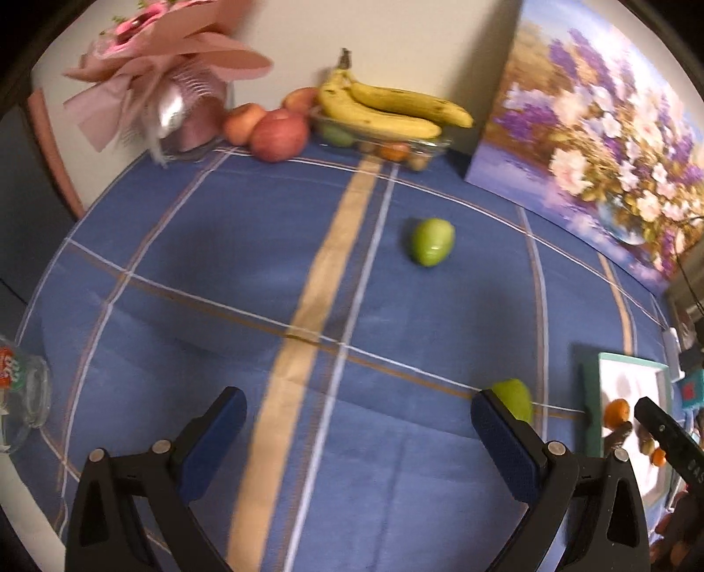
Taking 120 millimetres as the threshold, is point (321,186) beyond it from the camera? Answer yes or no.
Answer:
yes
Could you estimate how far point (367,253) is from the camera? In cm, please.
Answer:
24.4 centimetres
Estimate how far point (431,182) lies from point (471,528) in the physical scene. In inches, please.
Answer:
14.7 inches
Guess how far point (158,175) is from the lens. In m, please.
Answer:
0.274 metres
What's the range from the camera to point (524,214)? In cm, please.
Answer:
32.1 centimetres
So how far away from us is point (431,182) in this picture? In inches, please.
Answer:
12.4 inches
